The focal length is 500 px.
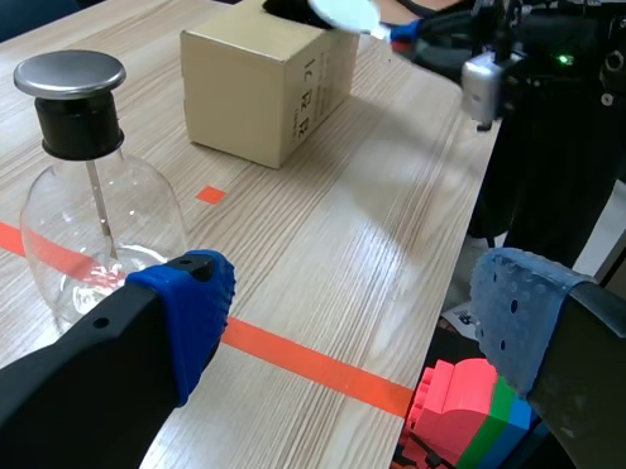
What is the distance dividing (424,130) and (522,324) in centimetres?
44.0

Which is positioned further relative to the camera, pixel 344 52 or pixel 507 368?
pixel 344 52

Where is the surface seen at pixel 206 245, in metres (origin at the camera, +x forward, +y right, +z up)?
(0.374, -0.080, -0.009)

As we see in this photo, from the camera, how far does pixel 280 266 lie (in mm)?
364

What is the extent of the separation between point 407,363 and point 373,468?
0.072m

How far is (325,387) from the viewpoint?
0.291 metres

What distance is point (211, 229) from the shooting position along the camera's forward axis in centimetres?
38.9

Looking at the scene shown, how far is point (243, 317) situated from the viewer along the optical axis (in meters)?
0.327

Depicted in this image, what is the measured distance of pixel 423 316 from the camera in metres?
0.335

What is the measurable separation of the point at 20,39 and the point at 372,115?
1.494 feet

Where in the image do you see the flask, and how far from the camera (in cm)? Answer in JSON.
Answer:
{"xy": [96, 230], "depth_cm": 26.5}

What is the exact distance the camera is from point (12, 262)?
348mm

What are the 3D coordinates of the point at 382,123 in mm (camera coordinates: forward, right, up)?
(529, 73, 117)

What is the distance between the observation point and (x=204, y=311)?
11.5cm

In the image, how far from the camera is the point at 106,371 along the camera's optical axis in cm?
8.4

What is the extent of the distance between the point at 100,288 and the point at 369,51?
51.0cm

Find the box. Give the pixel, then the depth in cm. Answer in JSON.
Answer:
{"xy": [264, 79], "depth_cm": 40.3}

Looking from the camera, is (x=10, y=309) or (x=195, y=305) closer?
(x=195, y=305)

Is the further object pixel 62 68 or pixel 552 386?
pixel 62 68
